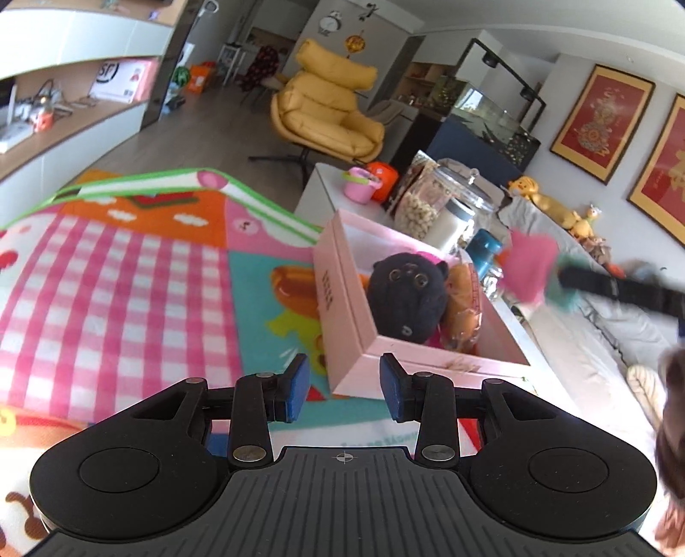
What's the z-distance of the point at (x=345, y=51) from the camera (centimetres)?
About 443.3 centimetres
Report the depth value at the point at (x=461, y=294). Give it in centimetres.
About 28.5 centimetres
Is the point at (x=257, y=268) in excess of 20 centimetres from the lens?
Yes
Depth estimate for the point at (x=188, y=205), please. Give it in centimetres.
About 34.2 centimetres
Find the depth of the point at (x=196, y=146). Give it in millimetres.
About 1884 millimetres
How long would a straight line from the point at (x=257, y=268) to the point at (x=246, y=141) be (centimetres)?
About 246.8 centimetres
